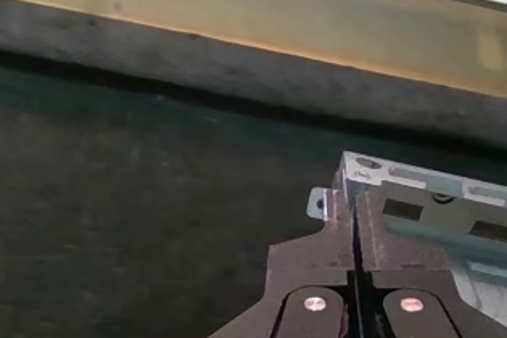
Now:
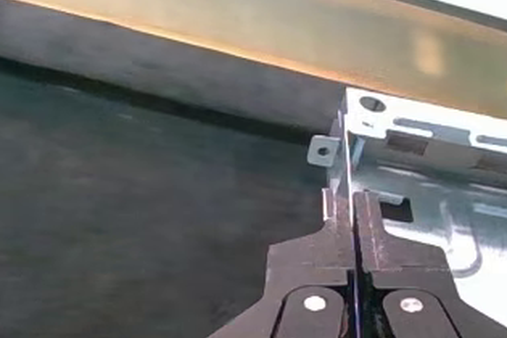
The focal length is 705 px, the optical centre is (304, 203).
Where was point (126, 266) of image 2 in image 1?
[225, 255]
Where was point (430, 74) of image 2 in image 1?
[494, 70]
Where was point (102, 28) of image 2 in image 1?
[190, 40]
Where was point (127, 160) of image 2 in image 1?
[220, 159]
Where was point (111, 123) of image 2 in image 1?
[203, 126]
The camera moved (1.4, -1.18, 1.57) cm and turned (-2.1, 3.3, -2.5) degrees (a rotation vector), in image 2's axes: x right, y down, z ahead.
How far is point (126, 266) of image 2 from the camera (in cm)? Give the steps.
Match in image 1: (225, 255)
Lens distortion: small
Corrected for the turn = (225, 255) rotated by (2.1, -3.3, 2.5) degrees = (182, 225)
Shift in x = 182 - 126 = 56 px
Pixels from centre = 182 - 304 = -122 px
Depth = (focal length · move right - pixels from centre · move ahead) / shift = (705 · 1.4 - (-122) · 1.57) / 56 = (987 - (-191.54)) / 56 = 1178.54 / 56 = 21.0 cm
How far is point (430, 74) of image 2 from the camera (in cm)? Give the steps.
Match in image 1: (494, 70)
Lens distortion: small
Corrected for the turn = (494, 70) rotated by (2.1, -3.3, 2.5) degrees = (458, 53)
Shift in x = 458 - 430 = 28 px
Pixels from centre = 458 - 304 = 154 px
Depth = (focal length · move right - pixels from centre · move ahead) / shift = (705 · 1.4 - 154 · 1.57) / 28 = (987 - 241.78) / 28 = 745.22 / 28 = 26.6 cm
